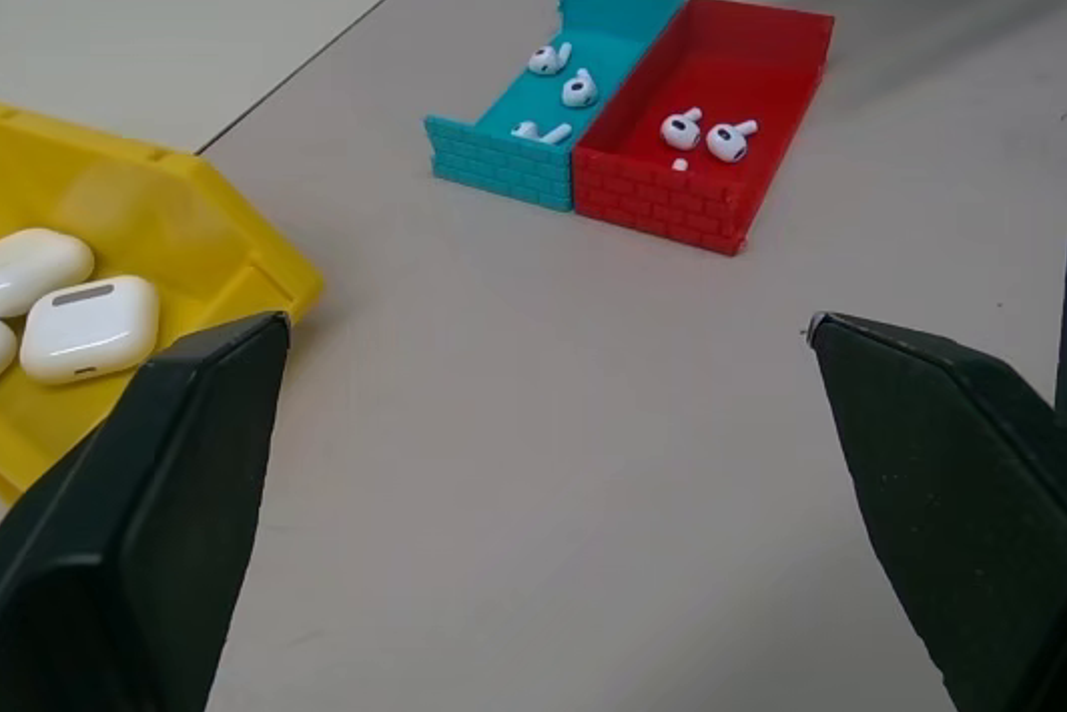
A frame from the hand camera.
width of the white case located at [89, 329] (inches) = 2.0
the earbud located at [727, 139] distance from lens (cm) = 34.7
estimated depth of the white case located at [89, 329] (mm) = 295
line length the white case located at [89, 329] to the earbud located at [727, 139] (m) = 0.274
